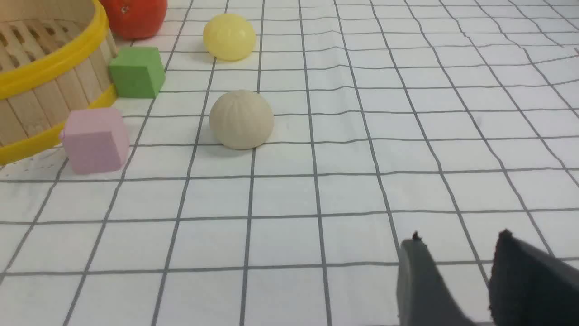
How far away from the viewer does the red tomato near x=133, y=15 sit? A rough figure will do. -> 44 centimeters
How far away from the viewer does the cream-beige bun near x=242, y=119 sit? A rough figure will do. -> 31 centimeters
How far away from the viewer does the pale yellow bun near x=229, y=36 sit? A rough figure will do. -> 42 centimeters
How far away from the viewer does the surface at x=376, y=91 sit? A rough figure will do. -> 40 centimeters
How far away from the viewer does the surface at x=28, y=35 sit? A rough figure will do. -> 42 centimeters
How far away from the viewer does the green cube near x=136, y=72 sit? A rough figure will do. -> 37 centimeters
